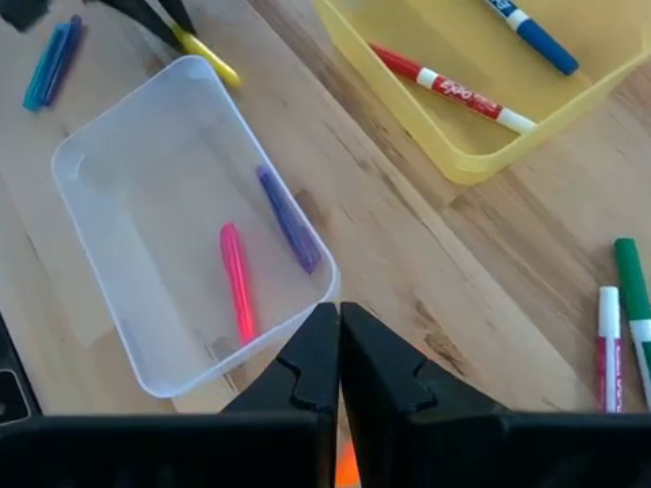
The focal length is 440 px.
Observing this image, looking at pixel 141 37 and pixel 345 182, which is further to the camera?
pixel 141 37

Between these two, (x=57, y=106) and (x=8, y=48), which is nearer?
(x=57, y=106)

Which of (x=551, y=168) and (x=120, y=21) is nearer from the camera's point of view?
(x=551, y=168)

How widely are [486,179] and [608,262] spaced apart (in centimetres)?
8.5

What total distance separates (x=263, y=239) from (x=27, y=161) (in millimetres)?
236

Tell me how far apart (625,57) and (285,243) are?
0.251m

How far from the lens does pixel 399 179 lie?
304 mm

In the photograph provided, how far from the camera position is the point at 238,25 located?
0.359 meters

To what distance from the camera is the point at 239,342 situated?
296 millimetres

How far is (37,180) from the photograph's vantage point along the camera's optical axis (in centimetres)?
36.2

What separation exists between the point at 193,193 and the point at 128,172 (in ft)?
0.185

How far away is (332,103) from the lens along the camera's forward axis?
326 millimetres

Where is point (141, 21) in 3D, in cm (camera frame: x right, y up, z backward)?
(-14.9, 18.1, -34.7)

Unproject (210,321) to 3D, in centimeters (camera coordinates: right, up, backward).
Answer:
(-8.0, -5.4, -30.3)

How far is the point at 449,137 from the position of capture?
30.3cm

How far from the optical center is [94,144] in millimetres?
294

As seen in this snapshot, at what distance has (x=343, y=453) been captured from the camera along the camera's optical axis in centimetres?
26.7

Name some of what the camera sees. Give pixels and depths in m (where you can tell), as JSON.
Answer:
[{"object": "pink marker", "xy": [235, 282], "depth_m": 0.297}, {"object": "purple marker", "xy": [290, 221]}]
